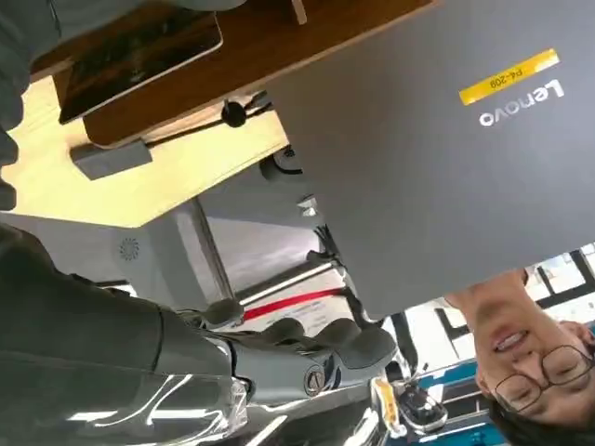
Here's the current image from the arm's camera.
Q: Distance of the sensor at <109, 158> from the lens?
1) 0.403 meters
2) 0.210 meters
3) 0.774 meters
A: 1
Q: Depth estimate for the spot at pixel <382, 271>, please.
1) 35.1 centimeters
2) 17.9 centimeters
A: 1
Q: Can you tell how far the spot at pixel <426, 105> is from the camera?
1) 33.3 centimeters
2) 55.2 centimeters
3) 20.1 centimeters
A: 1
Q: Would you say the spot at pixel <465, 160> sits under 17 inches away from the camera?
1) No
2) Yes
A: 2
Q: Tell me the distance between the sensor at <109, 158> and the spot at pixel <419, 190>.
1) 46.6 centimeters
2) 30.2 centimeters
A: 2
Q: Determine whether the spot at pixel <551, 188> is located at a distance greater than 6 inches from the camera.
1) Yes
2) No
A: 1
